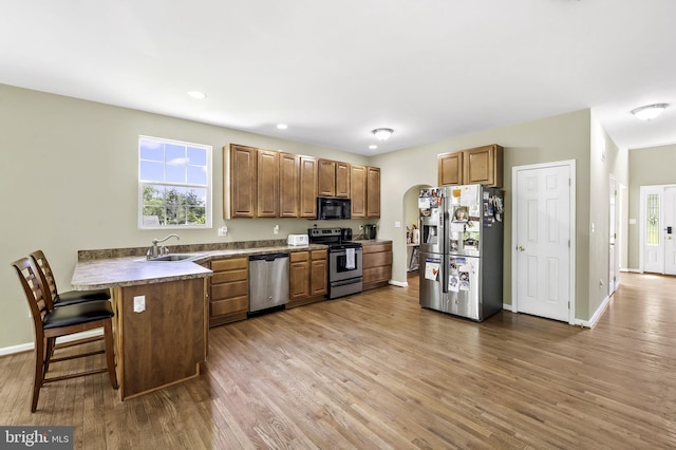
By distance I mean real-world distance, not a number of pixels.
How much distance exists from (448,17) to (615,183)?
5295 mm

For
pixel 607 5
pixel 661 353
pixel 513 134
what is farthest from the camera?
pixel 513 134

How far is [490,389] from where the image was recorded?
2.39m

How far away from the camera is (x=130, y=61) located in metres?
2.64

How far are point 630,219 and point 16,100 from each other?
11210mm

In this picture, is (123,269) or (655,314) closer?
(123,269)

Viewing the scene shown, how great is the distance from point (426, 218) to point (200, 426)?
3703mm

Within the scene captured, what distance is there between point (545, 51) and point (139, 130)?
447 cm

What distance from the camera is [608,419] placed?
2029 millimetres

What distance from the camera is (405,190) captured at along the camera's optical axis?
5.90 metres

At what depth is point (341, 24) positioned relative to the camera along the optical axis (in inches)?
84.7

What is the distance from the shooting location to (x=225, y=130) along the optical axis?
454 centimetres

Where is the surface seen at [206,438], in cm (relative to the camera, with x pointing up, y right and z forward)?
(-134, -82, 186)

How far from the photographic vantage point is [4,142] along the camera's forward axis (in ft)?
9.97

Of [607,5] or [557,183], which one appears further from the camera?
[557,183]

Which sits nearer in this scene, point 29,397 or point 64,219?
point 29,397

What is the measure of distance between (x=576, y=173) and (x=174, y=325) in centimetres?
485

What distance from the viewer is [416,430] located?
193 cm

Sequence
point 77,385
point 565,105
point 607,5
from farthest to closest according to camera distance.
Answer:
point 565,105, point 77,385, point 607,5

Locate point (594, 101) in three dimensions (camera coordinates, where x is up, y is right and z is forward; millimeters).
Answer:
(1451, 3021, 3508)

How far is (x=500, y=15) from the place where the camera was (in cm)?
205

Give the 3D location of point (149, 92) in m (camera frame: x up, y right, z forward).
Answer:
(1.45, -2.07, 3.26)

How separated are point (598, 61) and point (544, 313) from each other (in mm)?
3083
